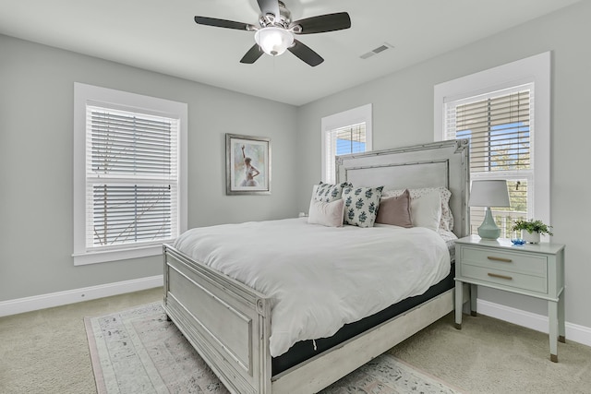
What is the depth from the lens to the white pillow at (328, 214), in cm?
298.0
